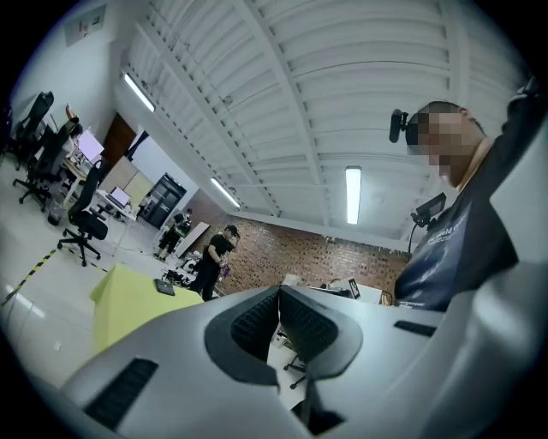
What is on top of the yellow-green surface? A small dark, flat object
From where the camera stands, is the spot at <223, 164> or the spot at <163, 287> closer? the spot at <163, 287>
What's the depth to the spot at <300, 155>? 1.98 meters
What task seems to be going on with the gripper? No clear task can be seen, as the gripper's jaws are not visibly holding anything.
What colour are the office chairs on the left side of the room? Black
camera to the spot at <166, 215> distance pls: 6.66 meters
